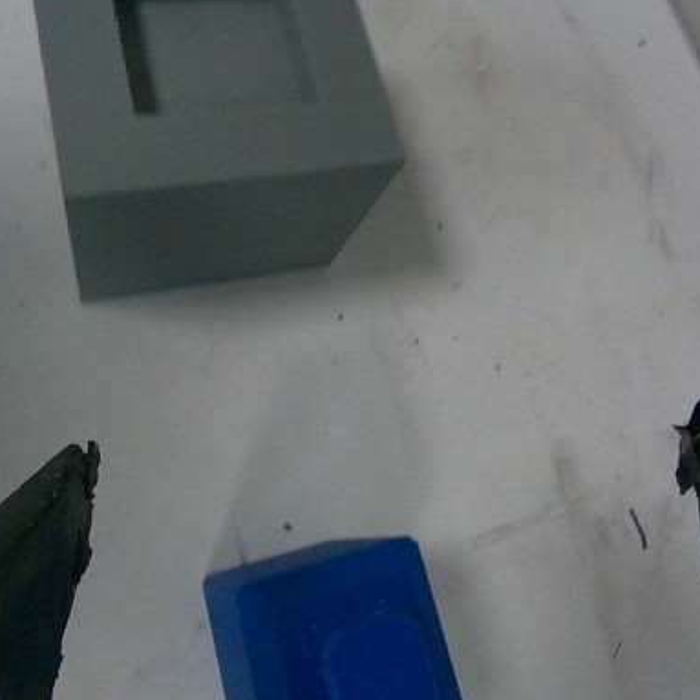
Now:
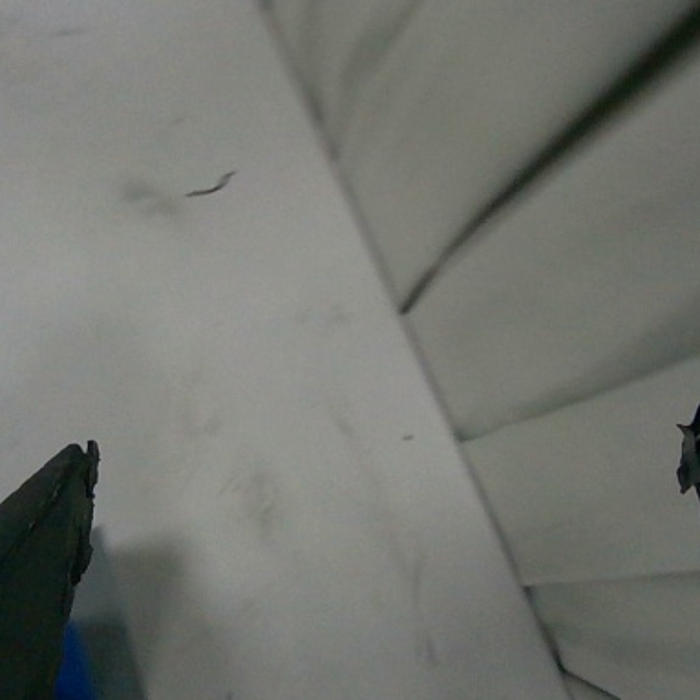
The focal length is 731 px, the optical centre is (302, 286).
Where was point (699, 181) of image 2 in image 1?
out of view
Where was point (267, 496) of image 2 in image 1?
[484, 60]
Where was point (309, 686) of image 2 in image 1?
[527, 238]
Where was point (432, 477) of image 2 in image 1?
[670, 85]
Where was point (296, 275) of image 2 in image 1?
out of view
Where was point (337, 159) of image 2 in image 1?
out of view
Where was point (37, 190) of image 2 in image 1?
out of view
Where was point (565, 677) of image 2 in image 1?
out of view
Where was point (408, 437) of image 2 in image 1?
[643, 43]
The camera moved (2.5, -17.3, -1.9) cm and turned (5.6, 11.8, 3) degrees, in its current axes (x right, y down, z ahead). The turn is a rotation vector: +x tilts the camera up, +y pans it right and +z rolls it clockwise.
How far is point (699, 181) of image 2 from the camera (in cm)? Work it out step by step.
In image 1: out of view, so can't triangulate
Estimated depth ≈ 22.0 cm
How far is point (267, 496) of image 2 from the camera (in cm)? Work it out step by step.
In image 1: (484, 60)
Lens distortion: small
With the camera's turn undone = (484, 60) rotated by (-5.6, -11.8, -3) degrees = (318, 137)
Shift in y = 137 - 496 = -359 px
Pixels from centre = 137 - 286 = -149 px
Depth = (focal length · move down - pixels from centre · move ahead) / shift = (731 · (-17.3) - (-149) · (-1.9)) / (-359) = (-12646.3 - 283.1) / (-359) = -12929.4 / (-359) = 36.0 cm
